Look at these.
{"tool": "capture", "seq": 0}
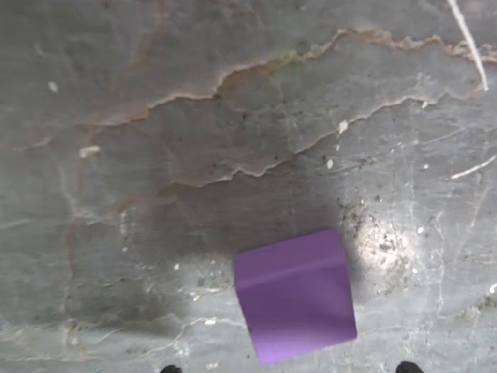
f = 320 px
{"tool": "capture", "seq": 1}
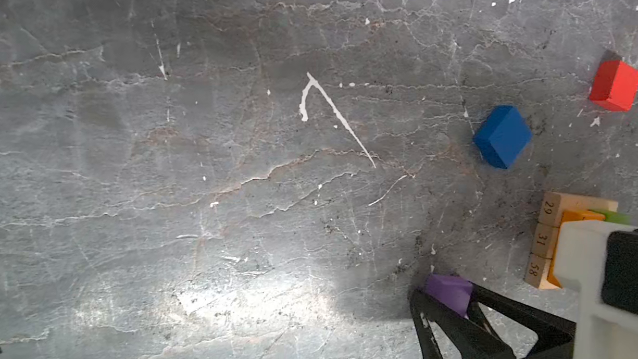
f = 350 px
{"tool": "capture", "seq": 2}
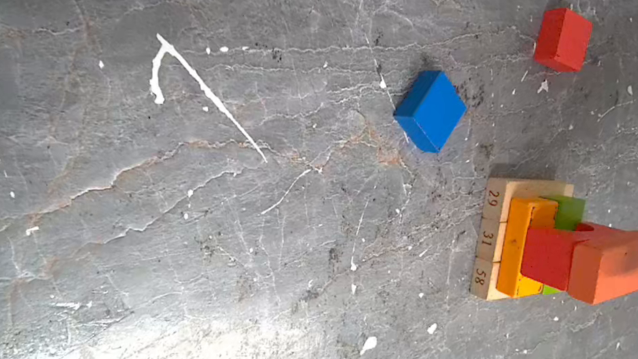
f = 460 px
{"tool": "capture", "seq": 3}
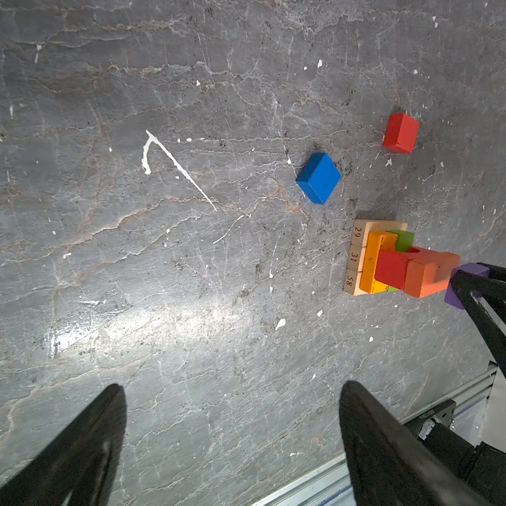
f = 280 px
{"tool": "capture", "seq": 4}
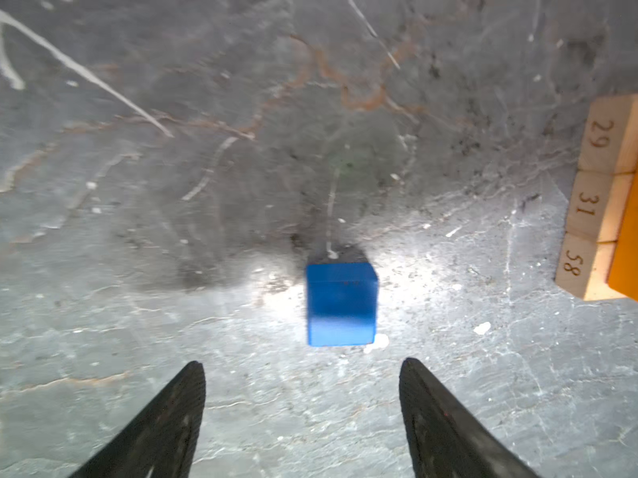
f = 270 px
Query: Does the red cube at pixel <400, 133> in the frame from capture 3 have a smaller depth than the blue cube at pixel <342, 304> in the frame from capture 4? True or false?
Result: false
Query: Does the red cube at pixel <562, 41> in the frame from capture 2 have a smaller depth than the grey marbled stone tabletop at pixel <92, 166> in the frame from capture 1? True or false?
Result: false
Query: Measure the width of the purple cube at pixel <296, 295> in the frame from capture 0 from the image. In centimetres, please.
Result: about 3.0 cm
